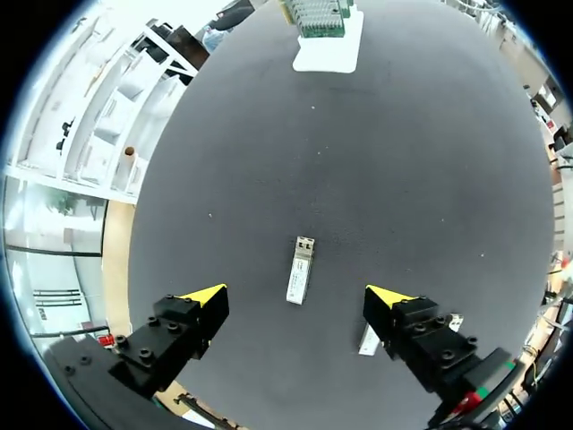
[request] Report the depth value at the spot at <350, 69>. Reply in plain English.
[reply] 16.6 cm from the camera.
[request] How far into the scene is the spot at <295, 167>, counting from the camera? Reply in plain English.
[reply] 17.3 cm or so.
[request] which of the spot at <391, 245> and the spot at <379, 309> does the camera see from farther away
Reply in plain English.
[reply] Probably the spot at <391, 245>.
[request] Check: the spot at <184, 127> nearer than 10 cm to camera? Reply YES or NO.
[reply] NO.
[request] What's the range from the camera to the spot at <370, 243>? Reply in plain English.
[reply] Approximately 14.6 cm.
[request] Give the depth of the spot at <360, 194> relative to the camera. Reply in plain English.
[reply] About 15.3 cm.
